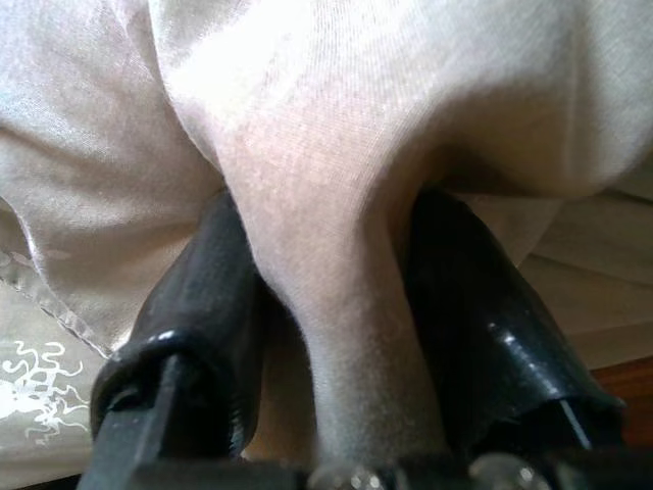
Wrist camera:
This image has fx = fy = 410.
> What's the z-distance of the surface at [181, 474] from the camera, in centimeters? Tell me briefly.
The surface at [181, 474] sits 5.1 cm from the camera.
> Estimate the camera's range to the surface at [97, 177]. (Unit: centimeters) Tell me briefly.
Relative to the camera, the surface at [97, 177] sits at a depth of 8.4 cm.
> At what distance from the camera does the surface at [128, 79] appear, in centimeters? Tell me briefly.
In camera coordinates, the surface at [128, 79] has a depth of 7.9 cm.
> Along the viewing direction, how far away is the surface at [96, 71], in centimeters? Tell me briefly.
The distance between the lens and the surface at [96, 71] is 7.9 cm.
